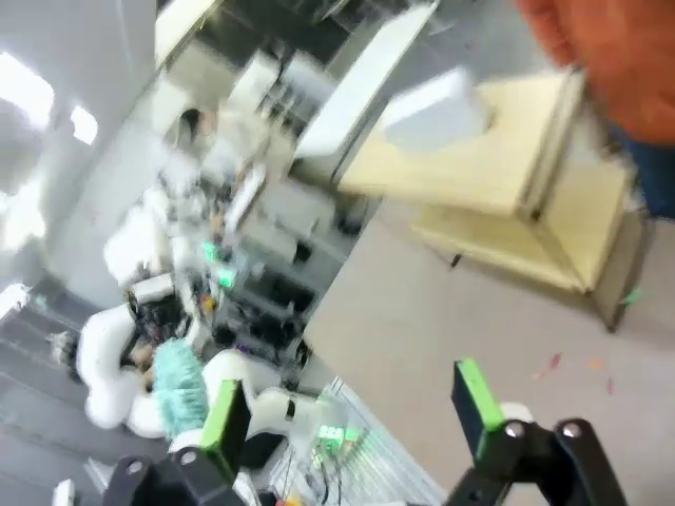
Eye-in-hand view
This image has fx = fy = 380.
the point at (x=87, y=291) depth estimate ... 188.6 in
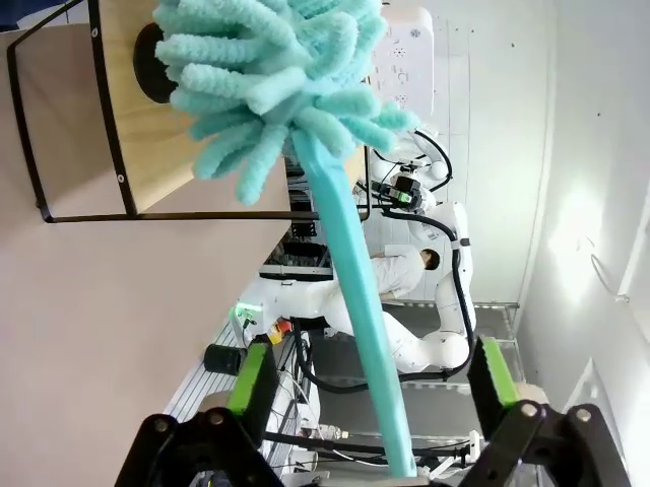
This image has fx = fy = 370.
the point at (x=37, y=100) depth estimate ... 11.6 in
